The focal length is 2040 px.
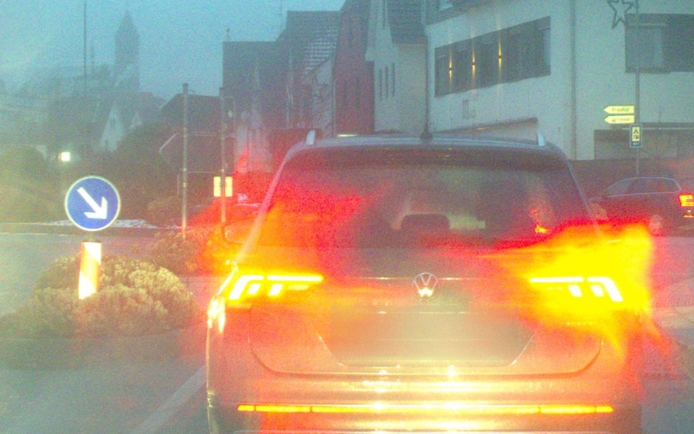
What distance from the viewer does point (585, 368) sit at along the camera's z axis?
7.70 meters

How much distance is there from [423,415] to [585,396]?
24.6 inches

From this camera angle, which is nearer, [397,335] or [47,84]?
[397,335]

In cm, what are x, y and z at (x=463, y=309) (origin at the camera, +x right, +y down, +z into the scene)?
(44, 35, 774)

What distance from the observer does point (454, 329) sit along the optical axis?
7.75 metres

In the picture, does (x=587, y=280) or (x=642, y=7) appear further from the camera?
(x=642, y=7)

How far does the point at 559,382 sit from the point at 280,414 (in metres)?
1.06

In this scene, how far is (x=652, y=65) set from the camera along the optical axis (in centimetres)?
5978

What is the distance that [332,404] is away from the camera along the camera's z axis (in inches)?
303

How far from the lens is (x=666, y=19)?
196 ft

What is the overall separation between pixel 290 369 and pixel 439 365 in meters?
0.57

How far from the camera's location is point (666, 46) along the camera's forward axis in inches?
2359

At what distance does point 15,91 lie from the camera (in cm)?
1572

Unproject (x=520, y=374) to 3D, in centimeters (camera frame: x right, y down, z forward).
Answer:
(65, 59, 771)

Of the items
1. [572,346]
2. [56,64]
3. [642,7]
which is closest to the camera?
[572,346]

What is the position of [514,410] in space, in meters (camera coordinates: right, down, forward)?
(0.63, 0.72, 7.66)

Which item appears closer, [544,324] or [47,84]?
[544,324]

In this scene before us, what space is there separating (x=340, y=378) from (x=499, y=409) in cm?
61

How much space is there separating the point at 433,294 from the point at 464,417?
0.48 meters

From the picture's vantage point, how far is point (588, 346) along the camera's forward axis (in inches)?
305

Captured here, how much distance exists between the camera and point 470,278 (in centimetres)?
776

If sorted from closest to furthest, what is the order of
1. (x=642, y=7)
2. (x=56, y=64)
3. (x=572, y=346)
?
(x=572, y=346), (x=56, y=64), (x=642, y=7)

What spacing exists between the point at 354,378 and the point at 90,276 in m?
8.49
